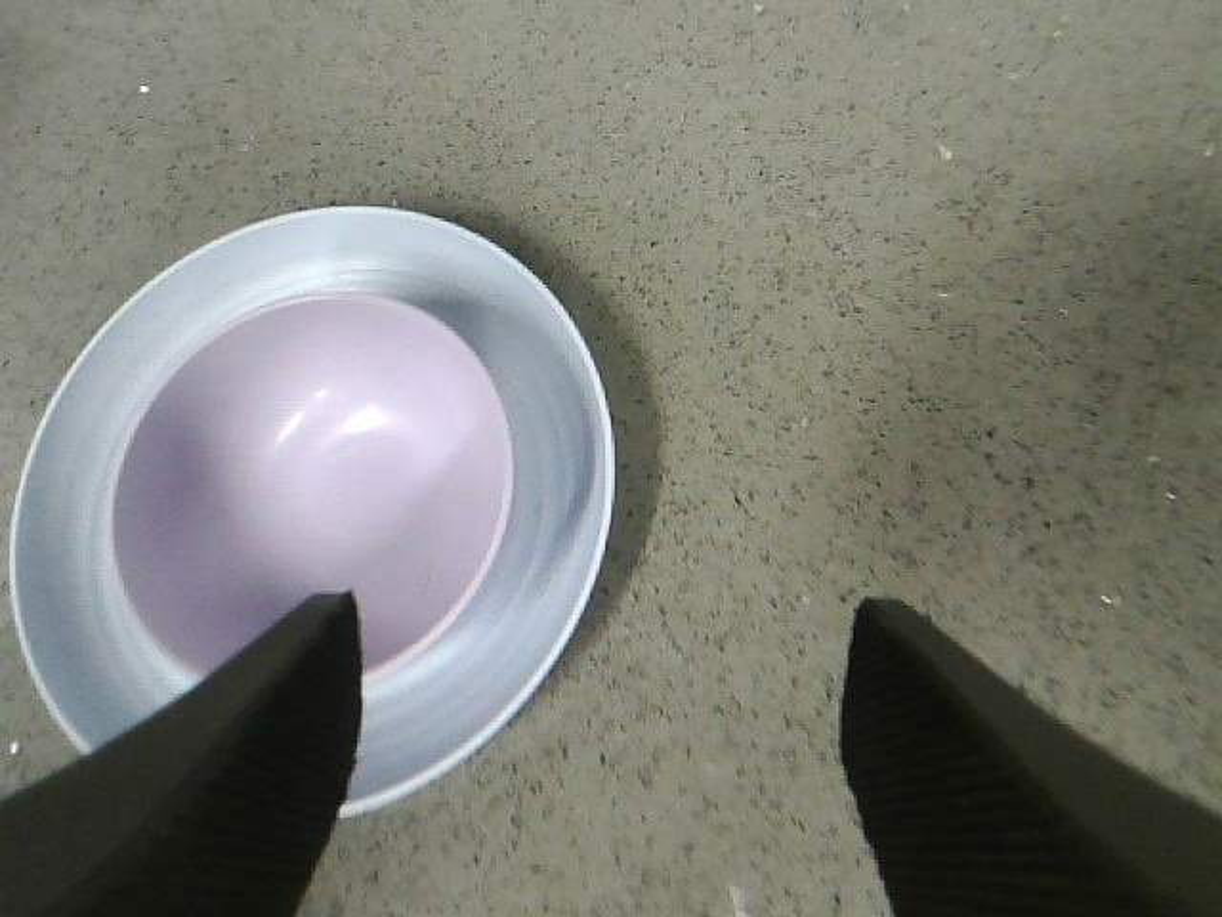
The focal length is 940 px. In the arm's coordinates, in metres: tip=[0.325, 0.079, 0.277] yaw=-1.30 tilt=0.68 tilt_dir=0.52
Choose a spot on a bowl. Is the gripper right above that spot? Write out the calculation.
Bowl: at (346, 400)
Where the gripper would land: (719, 692)
Offset right in the picture ≈ -0.138 m
Offset up in the picture ≈ 0.106 m
Picture right, in the arm's axes = (cos(yaw), sin(yaw)) = (cos(-1.30), sin(-1.30)) = (0.267, -0.964)
Picture up, in the arm's axes = (-sin(yaw), cos(yaw)) = (0.964, 0.267)
Move = offset right × picture right + offset up × picture up = -0.138 × (0.267, -0.964) + 0.106 × (0.964, 0.267) = (0.065, 0.161) m
Target = tip + move = (0.325, 0.079) + (0.065, 0.161) = (0.390, 0.240) m
Distance to move = √(0.065² + 0.161²) = 0.174 m
Lined up (within 0.02 m)? 0.174 ≥ 0.02, so no
